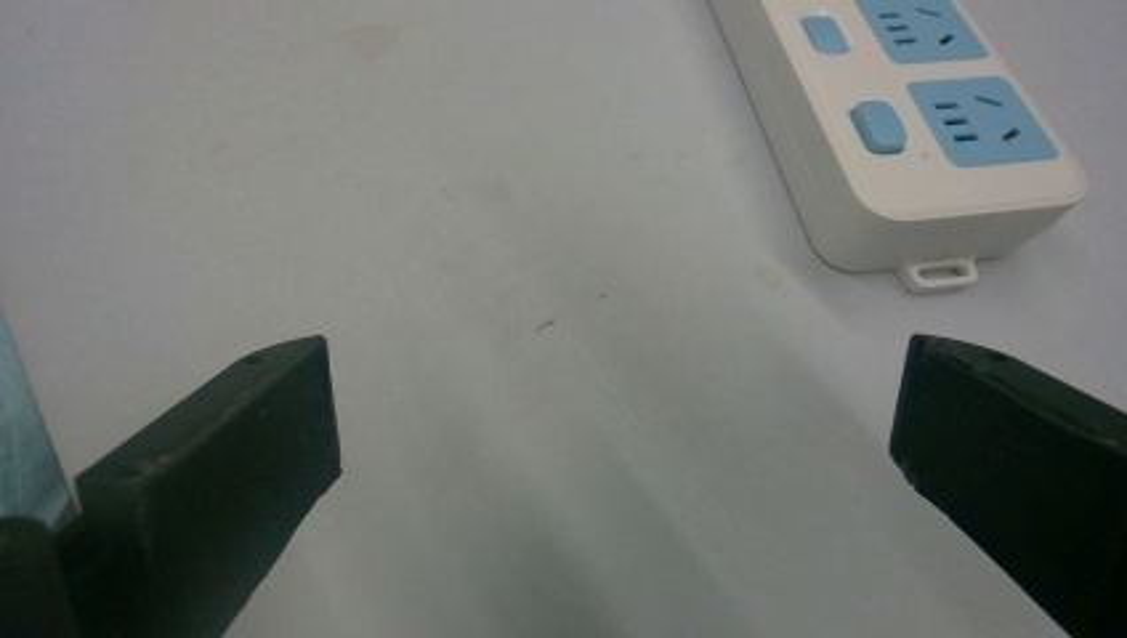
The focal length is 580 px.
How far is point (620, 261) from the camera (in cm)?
17.7
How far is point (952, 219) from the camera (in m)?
0.155
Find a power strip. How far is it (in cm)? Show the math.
Position in the image: (918, 120)
Edges: (780, 167), (1008, 72)
Size in the image = sqrt((1008 - 780)^2 + (167 - 72)^2) = 247 px
True size: about 7.5 cm
Distance from the camera = focal length * true size / size in the image = 580 * 7.5 / 247 = 17.6 cm
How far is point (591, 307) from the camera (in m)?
0.169
